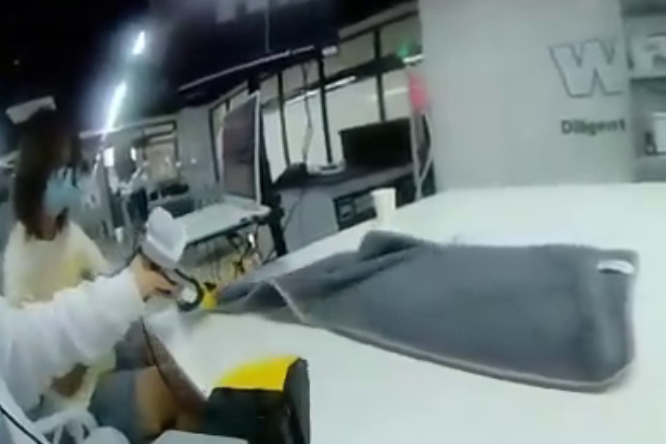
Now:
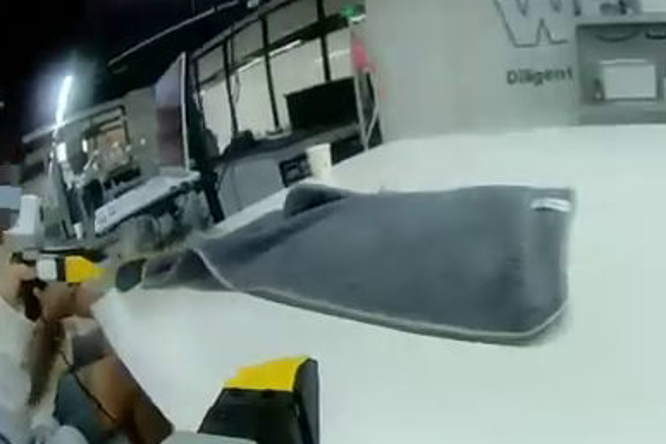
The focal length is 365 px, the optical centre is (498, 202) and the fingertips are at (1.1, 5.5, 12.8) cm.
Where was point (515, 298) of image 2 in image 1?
[586, 351]
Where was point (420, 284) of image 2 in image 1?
[494, 333]
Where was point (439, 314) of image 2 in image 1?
[513, 361]
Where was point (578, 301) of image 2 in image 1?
[645, 357]
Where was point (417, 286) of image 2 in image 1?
[491, 334]
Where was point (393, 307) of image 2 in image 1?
[468, 352]
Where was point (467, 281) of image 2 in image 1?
[539, 332]
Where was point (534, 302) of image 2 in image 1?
[604, 355]
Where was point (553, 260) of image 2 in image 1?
[620, 318]
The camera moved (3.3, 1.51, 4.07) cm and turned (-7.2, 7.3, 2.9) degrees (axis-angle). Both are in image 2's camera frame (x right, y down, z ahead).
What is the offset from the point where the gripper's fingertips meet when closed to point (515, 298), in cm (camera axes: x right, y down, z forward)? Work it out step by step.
Match in image 1: (586, 351)
Lens distortion: too large to triangulate
Depth by eye: about 30.2 cm
Right of the camera: about 1.5 cm
Down from the camera: about 8.2 cm
Offset = (right, down, depth) - fingertips = (1.5, 8.2, 30.2) - (1.1, 5.5, 12.8) = (0.4, 2.7, 17.4) cm
Between the fingers? no
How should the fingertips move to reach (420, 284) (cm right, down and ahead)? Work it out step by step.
Match in image 1: (494, 333)
Lens distortion: too large to triangulate
Depth by eye: about 33.9 cm
Right of the camera: about -7.4 cm
Down from the camera: about 8.0 cm
Offset = (right, down, depth) - fingertips = (-7.4, 8.0, 33.9) - (1.1, 5.5, 12.8) = (-8.5, 2.5, 21.1) cm
Between the fingers? no
